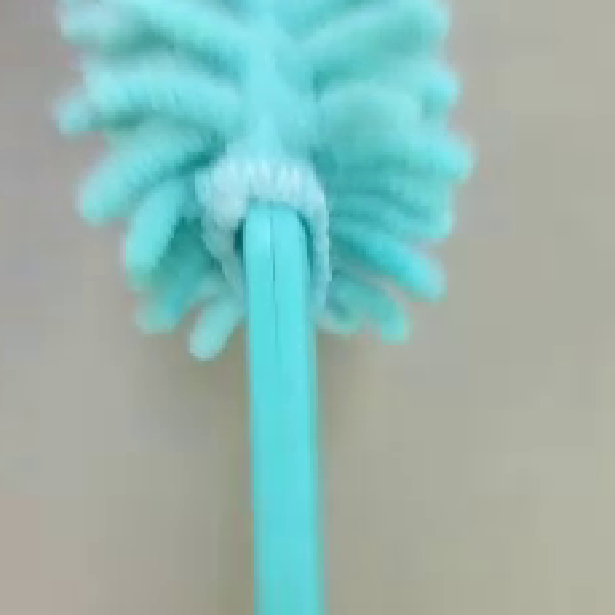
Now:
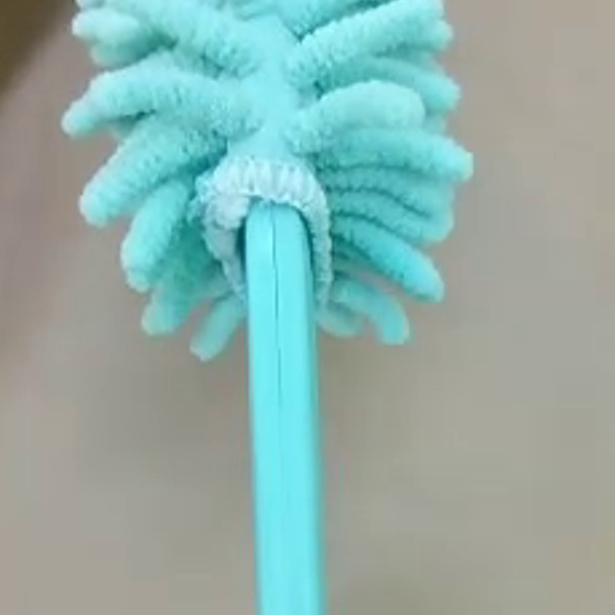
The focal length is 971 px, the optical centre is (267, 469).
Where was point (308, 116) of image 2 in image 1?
moved
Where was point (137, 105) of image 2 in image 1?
moved
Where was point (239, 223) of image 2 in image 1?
moved
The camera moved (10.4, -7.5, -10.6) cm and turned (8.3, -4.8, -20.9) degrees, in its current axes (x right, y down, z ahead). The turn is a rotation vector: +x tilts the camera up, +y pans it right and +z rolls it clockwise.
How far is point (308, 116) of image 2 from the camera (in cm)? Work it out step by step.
In image 1: it moved, so can't triangulate
Estimated depth ≈ 13.0 cm
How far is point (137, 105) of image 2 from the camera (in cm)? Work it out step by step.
In image 1: it moved, so can't triangulate
Estimated depth ≈ 12.8 cm
